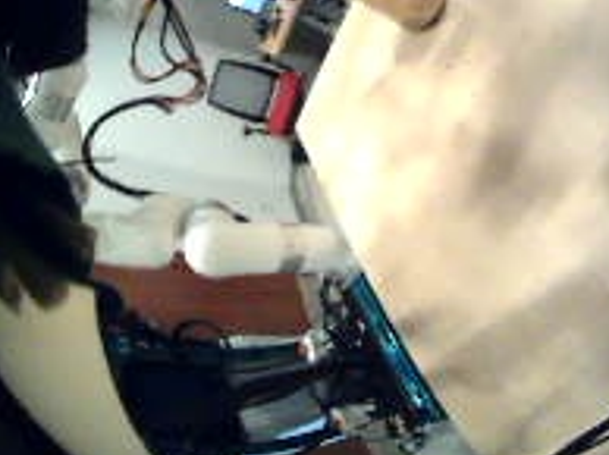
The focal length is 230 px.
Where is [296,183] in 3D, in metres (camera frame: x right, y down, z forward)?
(-0.088, -0.449, 2.496)

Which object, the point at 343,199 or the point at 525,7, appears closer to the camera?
the point at 525,7

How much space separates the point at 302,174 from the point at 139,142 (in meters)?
1.578

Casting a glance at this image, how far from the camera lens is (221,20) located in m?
1.709

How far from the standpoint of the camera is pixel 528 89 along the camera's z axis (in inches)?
5.92

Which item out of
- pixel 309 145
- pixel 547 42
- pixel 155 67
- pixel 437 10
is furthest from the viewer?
pixel 155 67

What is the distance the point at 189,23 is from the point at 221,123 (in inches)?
43.52

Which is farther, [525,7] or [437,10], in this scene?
[437,10]

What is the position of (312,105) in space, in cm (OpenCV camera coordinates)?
(1.5, -34.5, 61.7)

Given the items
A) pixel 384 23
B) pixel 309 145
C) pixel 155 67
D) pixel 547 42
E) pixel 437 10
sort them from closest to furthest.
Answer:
pixel 547 42
pixel 437 10
pixel 384 23
pixel 309 145
pixel 155 67

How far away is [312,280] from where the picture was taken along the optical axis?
2.158 metres

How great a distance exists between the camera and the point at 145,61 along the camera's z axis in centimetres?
169.8

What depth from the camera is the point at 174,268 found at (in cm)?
180.9

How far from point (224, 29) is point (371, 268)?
102.55 inches

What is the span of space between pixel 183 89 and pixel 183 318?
78.03 inches

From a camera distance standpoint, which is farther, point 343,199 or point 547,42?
point 343,199

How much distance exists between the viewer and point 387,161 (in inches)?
14.29

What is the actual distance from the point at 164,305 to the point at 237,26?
258.5 cm

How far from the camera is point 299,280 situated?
2187 millimetres

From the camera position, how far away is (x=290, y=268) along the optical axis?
19.29 inches

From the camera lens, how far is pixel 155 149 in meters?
1.920

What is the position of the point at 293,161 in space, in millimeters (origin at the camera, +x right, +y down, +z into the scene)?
(-132, -700, 2538)

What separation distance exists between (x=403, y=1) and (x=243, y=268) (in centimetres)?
51.0
